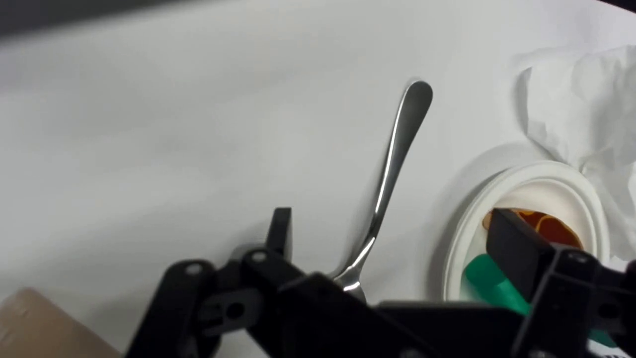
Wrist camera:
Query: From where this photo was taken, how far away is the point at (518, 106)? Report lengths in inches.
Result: 9.6 inches
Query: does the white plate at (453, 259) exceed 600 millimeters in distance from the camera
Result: no
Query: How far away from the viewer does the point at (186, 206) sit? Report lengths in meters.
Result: 0.177 meters
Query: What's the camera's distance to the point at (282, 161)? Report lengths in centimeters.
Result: 19.2 centimeters
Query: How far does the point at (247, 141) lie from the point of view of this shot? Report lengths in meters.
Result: 0.184 meters
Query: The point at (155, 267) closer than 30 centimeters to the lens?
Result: yes
